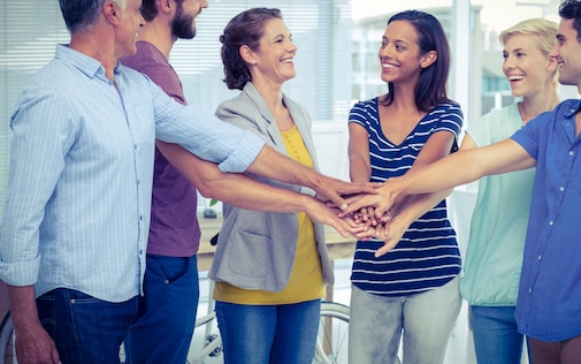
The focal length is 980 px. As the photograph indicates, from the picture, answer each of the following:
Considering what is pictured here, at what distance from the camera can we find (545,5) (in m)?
6.19

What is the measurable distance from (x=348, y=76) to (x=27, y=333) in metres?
5.55

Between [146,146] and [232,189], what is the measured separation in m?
0.38

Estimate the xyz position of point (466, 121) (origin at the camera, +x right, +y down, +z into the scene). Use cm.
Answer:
(127, -43, 697)

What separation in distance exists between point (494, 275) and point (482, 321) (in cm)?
13

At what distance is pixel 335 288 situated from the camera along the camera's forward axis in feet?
23.1

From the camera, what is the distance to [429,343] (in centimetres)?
265

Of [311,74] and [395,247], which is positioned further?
[311,74]

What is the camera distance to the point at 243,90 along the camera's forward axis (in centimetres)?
279

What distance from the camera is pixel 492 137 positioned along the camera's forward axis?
8.70 ft

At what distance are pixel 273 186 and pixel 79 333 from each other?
736mm

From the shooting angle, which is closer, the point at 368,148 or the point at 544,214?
the point at 544,214

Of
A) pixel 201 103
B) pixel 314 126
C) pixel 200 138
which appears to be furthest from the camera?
pixel 201 103

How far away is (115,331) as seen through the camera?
215 centimetres

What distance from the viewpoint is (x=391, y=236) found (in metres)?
2.59

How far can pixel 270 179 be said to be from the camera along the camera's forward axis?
2.54 metres

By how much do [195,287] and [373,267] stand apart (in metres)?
0.50

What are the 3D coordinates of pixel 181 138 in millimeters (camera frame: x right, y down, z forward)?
(-268, -106, 2404)

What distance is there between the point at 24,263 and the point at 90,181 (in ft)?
0.70

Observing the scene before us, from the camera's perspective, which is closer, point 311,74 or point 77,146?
point 77,146

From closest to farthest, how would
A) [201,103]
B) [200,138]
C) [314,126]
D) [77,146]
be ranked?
1. [77,146]
2. [200,138]
3. [314,126]
4. [201,103]

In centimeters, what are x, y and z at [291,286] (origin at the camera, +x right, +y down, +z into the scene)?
(0, 28, 266)

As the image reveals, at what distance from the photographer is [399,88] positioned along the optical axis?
2.77 m
